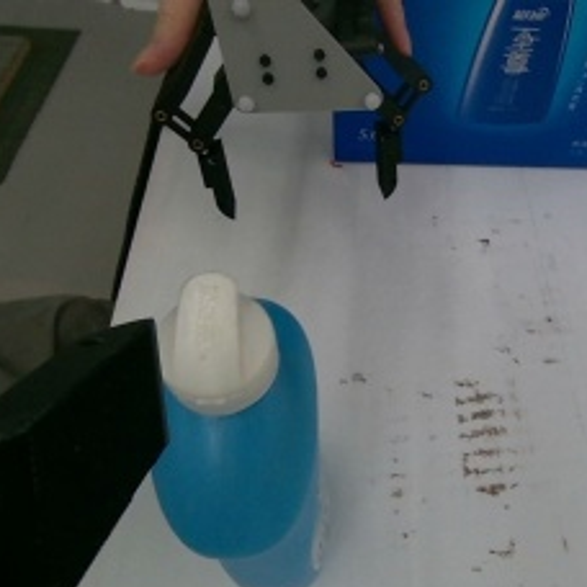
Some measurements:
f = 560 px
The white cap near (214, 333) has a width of 33 millimeters.
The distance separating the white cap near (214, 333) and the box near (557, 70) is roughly 335 millimeters.
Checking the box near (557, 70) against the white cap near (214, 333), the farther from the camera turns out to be the box.
